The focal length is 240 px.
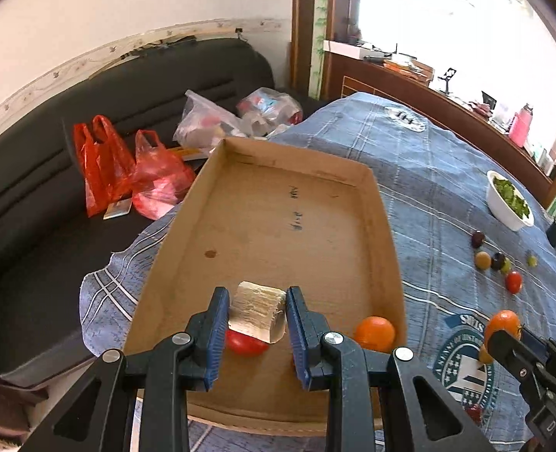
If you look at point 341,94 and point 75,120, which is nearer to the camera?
point 75,120

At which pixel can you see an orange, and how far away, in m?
[374, 332], 0.163 m

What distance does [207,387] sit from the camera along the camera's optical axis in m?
0.06

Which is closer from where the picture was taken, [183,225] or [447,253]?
[183,225]

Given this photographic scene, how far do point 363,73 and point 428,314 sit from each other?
1.06 m

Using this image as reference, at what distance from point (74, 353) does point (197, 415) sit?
2.339 ft

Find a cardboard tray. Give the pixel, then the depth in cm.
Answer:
(191, 218), 22.6 cm

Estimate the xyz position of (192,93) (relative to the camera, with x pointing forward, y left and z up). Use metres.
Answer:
(0.678, 0.279, 0.453)

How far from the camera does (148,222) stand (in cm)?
68.1

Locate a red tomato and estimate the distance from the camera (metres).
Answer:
(247, 343), 0.148 metres

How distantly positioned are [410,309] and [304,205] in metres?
0.17

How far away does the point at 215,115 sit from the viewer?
75.4 centimetres

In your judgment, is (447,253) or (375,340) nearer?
(375,340)

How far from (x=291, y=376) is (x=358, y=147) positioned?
38.4 centimetres

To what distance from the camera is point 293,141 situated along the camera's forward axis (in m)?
0.39

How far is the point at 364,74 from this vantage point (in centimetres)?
87.4

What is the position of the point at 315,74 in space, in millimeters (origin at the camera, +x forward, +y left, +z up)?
(1257, -255, 939)

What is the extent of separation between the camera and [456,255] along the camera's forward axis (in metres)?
0.26

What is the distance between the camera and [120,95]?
0.69 m

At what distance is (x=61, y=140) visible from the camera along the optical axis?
1.911ft
